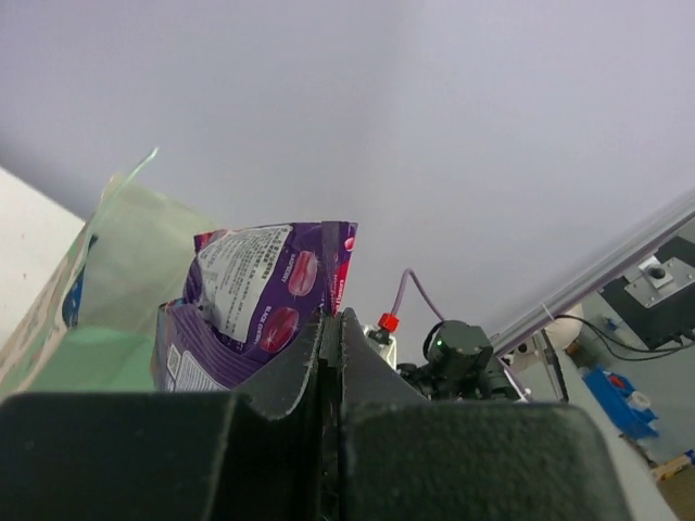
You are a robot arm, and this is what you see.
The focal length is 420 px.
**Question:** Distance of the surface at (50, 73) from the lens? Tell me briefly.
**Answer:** 0.635 metres.

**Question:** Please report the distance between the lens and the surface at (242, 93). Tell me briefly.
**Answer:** Close to 0.669 metres.

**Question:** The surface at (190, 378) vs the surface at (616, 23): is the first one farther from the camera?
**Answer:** no

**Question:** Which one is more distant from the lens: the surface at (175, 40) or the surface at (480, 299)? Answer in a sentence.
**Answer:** That would be the surface at (480, 299).

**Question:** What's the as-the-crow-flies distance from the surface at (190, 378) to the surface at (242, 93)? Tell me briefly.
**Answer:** Just about 0.595 metres.

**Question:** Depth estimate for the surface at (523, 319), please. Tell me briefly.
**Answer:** About 0.942 metres.

